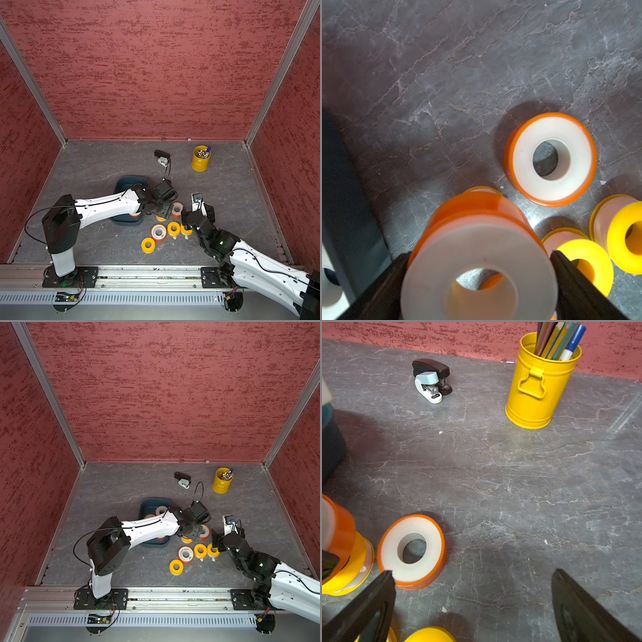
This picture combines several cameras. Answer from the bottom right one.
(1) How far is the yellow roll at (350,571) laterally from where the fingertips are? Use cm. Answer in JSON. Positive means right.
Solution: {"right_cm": -11.5}
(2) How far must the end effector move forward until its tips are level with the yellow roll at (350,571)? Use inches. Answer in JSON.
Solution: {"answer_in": 2.1}
